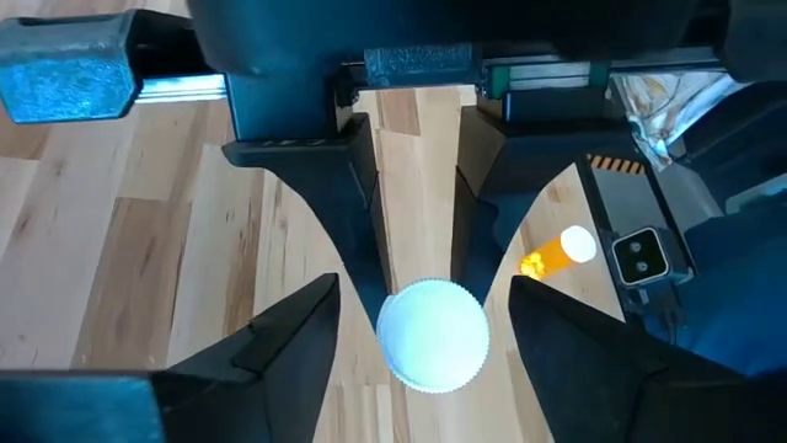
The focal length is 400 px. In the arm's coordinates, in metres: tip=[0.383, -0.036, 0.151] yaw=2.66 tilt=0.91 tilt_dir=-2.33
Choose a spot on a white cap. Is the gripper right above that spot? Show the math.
White cap: at (432, 332)
Spot straight below the gripper: (321, 382)
Error right in the image ~ -0.005 m (measured parallel to the ground, though from here the point appears right of the landing spot)
Error up in the image ~ -0.013 m (measured parallel to the ground, though from here the point appears above the landing spot)
Image right, in the arm's axes = (cos(yaw), sin(yaw)) = (cos(2.66), sin(2.66)) = (-0.886, 0.463)
Image up, in the arm's axes = (-sin(yaw), cos(yaw)) = (-0.463, -0.886)
Move = error right * image right + error up * image up = -0.005 * (-0.886, 0.463) + (-0.013) * (-0.463, -0.886) = (0.010, 0.009) m
Target = tip + move = (0.383, -0.036) + (0.010, 0.009) = (0.393, -0.027) m
Distance to move = sqrt(0.010**2 + 0.009**2) = 0.013 m
Lined up (within 0.02 m)? 0.013 < 0.02, so yes
